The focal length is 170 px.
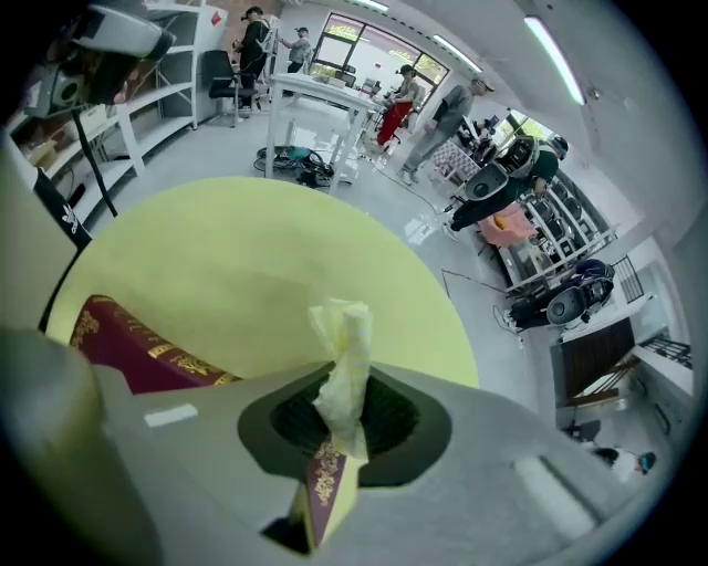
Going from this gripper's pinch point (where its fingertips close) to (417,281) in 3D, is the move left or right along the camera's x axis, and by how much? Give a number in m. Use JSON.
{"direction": "right", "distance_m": 0.100}

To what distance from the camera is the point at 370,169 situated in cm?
183.3

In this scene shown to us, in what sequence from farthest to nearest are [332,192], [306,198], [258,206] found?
1. [332,192]
2. [306,198]
3. [258,206]

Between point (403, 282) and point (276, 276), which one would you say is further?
point (403, 282)

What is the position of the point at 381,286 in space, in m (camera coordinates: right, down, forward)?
(0.035, 0.010, 0.202)

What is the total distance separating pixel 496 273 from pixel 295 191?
111.31 inches

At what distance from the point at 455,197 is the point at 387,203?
72.61 inches

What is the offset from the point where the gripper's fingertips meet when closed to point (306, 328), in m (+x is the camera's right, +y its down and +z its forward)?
(-0.037, -0.006, 0.044)

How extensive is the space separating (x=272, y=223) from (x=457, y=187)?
4.152m

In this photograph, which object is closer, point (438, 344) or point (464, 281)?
point (438, 344)

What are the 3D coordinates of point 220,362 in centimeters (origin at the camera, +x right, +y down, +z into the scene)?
(-11.2, 7.0, 11.0)

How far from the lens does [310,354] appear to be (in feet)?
0.464

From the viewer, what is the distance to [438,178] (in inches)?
110.67

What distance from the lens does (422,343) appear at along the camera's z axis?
18.9 centimetres

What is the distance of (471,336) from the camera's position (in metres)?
1.249

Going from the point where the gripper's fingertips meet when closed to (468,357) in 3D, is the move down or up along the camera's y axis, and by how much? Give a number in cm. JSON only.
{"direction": "down", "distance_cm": 6.6}

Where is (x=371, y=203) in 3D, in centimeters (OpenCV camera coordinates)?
(17.7, -72.3, 150.7)

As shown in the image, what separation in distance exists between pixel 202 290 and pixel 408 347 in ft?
0.743

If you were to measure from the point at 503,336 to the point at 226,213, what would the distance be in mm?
2400

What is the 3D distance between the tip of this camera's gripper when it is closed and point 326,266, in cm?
10.7

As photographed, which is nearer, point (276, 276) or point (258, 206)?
point (276, 276)

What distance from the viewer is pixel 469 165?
87.04 inches

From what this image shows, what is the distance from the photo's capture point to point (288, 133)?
3.989 feet

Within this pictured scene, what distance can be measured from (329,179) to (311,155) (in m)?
0.341

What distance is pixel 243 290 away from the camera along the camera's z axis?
5.63 inches

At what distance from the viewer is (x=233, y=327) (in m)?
0.126

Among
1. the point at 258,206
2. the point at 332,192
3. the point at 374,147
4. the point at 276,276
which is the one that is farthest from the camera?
the point at 374,147
